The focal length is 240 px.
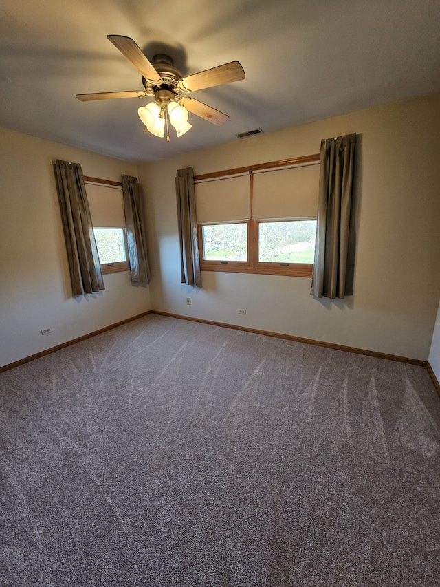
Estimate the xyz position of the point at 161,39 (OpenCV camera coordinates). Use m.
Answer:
(-0.37, -1.58, 1.50)

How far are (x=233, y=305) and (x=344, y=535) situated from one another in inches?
107

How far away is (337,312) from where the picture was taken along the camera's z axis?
2.95m

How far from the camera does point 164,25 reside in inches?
54.6

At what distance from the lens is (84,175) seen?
332 cm

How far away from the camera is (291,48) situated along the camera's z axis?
1.58 metres

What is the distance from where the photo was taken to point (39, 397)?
90.0 inches

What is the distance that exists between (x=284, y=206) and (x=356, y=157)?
33.9 inches

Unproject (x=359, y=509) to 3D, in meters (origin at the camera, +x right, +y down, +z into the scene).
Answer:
(0.75, 1.16, 1.29)

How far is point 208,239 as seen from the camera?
3742mm

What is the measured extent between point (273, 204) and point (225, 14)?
6.22ft

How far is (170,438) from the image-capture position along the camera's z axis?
178 cm

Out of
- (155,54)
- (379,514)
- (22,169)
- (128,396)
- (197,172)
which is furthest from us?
(197,172)

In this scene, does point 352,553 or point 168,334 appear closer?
point 352,553

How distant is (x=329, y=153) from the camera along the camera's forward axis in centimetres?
257

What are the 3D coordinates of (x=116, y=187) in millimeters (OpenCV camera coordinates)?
(-1618, -1656, 3746)

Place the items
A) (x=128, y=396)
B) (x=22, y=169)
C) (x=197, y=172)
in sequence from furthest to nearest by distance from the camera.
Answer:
(x=197, y=172) → (x=22, y=169) → (x=128, y=396)

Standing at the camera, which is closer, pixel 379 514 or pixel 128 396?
pixel 379 514

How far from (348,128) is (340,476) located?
122 inches

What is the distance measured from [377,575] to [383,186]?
289 centimetres

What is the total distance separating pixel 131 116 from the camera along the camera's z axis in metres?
2.36

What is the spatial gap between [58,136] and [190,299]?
2696 millimetres
